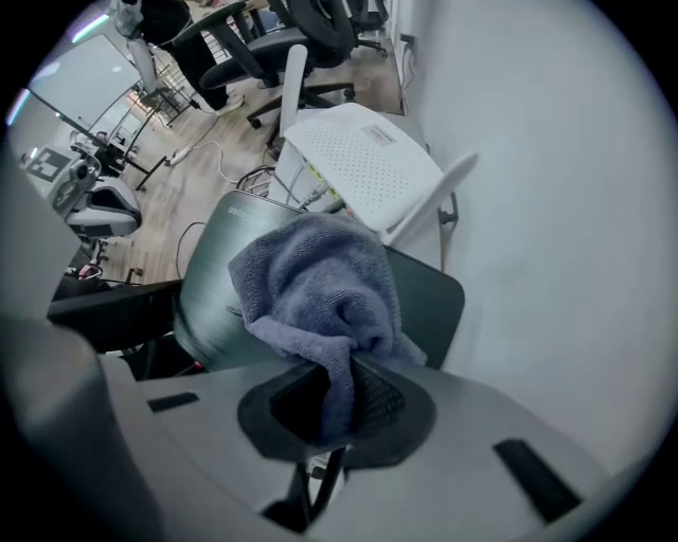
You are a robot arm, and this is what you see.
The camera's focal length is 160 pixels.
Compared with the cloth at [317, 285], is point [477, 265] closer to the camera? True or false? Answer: false
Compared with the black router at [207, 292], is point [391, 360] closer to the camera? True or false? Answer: true
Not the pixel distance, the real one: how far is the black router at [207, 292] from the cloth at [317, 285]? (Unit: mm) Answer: 104
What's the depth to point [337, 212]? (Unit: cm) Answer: 15.1
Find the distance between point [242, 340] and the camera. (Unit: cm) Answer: 11.0
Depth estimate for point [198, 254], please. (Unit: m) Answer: 0.122
